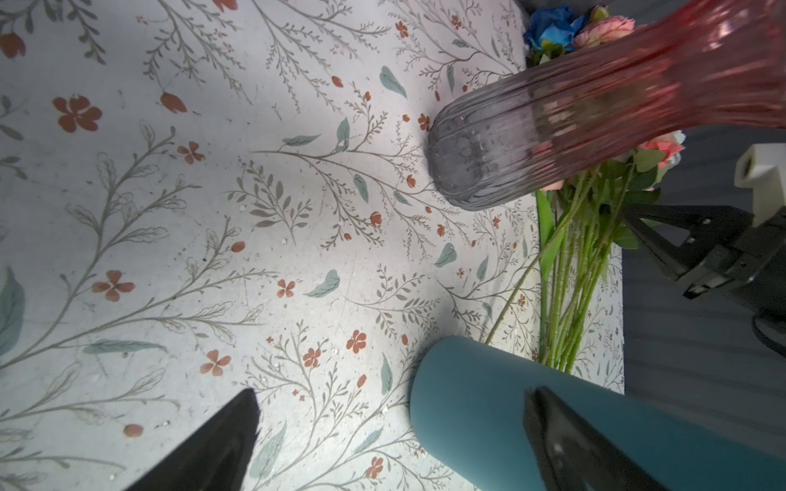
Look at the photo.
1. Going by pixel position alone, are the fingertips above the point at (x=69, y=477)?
Yes.
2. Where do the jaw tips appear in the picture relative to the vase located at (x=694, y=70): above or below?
The jaw tips appear below the vase located at (x=694, y=70) in the picture.
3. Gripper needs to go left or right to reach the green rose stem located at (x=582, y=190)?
Confirmed: right.
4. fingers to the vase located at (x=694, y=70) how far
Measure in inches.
8.0 in from the fingertips.
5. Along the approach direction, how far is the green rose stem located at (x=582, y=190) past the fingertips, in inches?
Roughly 12.5 in ahead of the tips.
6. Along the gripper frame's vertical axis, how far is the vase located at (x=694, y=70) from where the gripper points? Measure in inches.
Shift 3.9 in up.
